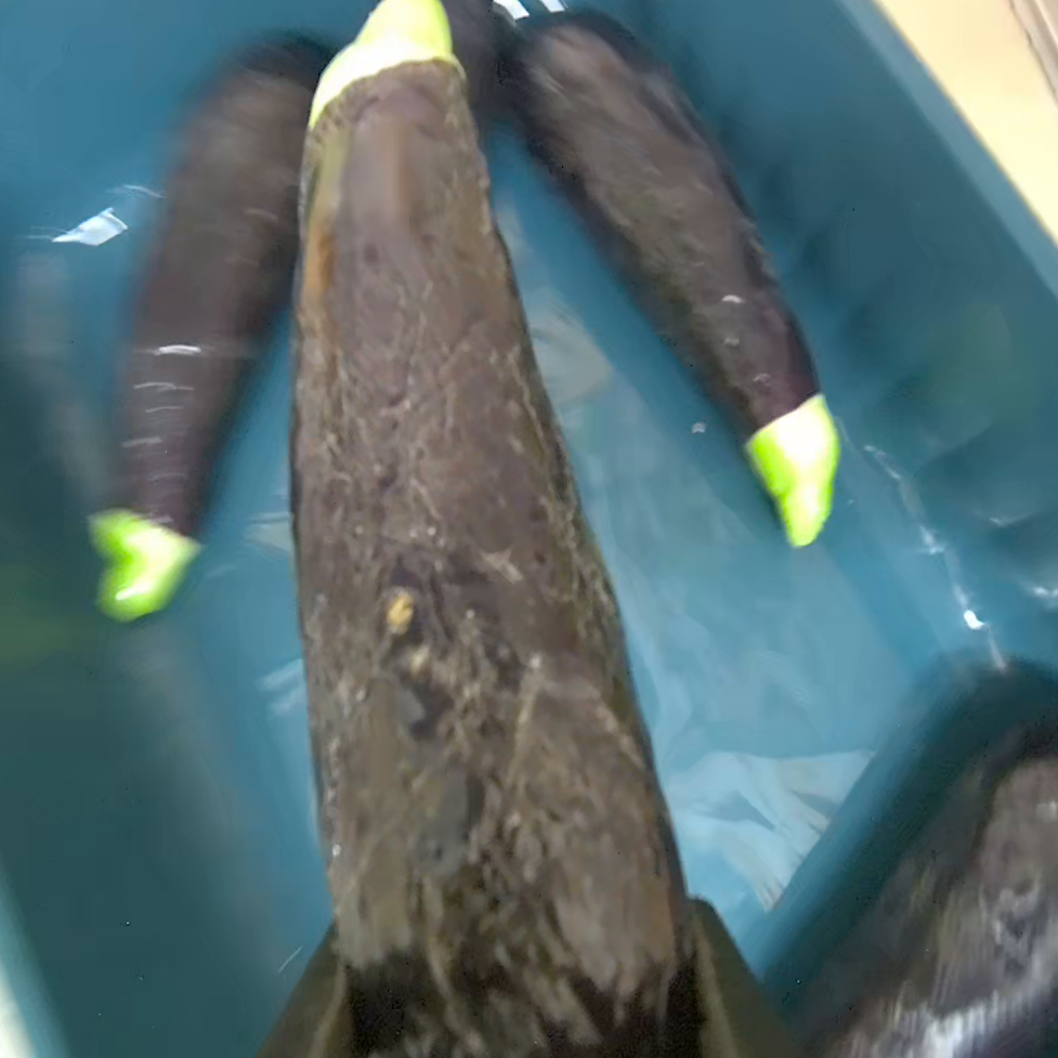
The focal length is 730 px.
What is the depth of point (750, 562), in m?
0.214
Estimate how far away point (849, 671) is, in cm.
20.8
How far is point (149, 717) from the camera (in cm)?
19.2
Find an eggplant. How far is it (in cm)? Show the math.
Location: (617, 142)
Edge pixels: (537, 16), (836, 467)
Size in pixels = √((836 − 537)² + (467 − 16)²) = 541 px
Real size ≈ 15.0 cm
Depth = focal length × real size / size in pixels = 730 × 15.0 / 541 = 20.2 cm
